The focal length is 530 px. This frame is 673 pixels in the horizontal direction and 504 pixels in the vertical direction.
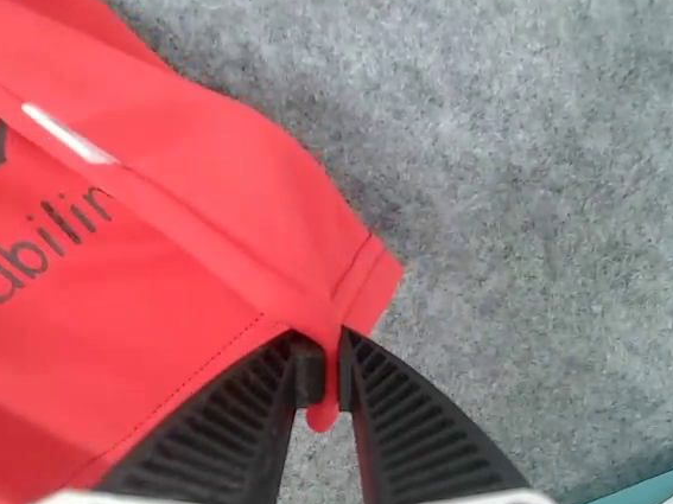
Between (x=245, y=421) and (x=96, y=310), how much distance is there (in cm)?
10.1

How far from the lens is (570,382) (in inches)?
8.59

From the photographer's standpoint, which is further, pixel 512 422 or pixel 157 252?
pixel 512 422

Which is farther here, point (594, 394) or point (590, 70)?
point (594, 394)

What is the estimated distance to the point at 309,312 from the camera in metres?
0.14

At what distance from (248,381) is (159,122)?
0.08 m

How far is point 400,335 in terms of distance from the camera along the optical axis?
0.21 m

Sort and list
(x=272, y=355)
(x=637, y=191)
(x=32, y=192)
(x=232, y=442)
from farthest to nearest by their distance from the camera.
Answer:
1. (x=637, y=191)
2. (x=32, y=192)
3. (x=272, y=355)
4. (x=232, y=442)

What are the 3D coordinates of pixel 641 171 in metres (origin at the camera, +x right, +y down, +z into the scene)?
(0.116, -0.031, 0.198)

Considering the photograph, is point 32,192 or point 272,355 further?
point 32,192

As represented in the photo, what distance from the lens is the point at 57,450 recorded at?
180 millimetres

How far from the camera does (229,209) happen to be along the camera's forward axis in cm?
14.7

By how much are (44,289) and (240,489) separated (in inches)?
4.84

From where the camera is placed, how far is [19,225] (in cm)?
17.2

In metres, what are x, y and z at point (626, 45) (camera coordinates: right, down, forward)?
(0.103, -0.074, 0.186)

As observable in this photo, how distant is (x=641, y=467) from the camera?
0.763 ft

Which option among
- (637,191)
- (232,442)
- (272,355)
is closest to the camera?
(232,442)

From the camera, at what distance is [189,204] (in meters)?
0.15

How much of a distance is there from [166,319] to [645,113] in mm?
186

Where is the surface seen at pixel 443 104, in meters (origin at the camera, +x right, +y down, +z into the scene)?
(0.038, -0.052, 0.187)

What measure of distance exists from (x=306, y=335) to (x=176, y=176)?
5.7cm

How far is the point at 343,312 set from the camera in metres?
0.16

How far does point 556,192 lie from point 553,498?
137 millimetres
